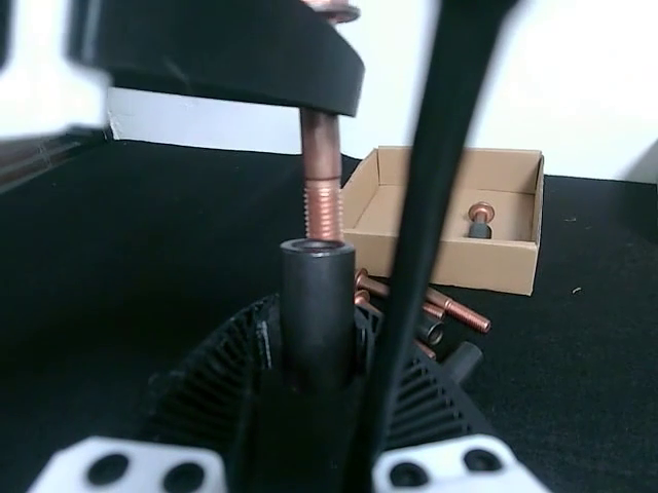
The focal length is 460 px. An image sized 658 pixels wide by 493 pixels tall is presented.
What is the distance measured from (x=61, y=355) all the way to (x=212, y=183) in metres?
0.25

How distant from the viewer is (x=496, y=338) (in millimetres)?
276

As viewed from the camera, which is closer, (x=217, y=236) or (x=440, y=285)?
(x=440, y=285)

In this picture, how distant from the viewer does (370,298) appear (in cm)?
31.6

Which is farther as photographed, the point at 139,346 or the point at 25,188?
the point at 25,188

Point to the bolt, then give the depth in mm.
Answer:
(320, 196), 110 mm

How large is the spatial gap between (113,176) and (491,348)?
50.1 cm

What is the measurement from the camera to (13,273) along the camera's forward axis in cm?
41.7

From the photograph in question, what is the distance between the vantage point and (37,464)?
25.2 cm

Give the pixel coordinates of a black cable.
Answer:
(433, 204)

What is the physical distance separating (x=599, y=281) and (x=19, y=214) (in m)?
0.58

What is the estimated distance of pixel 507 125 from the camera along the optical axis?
41.9 cm

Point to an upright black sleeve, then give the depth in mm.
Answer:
[320,294], 104 mm

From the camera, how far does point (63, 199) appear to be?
0.54 m

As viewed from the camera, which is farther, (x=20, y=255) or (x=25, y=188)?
(x=25, y=188)

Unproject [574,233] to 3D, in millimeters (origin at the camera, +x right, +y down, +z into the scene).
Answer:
(175, -10, 348)

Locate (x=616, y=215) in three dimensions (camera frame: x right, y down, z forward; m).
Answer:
(0.213, -0.024, 0.360)

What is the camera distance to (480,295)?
30.7 cm

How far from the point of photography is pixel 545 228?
0.36 m

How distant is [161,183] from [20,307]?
8.28 inches
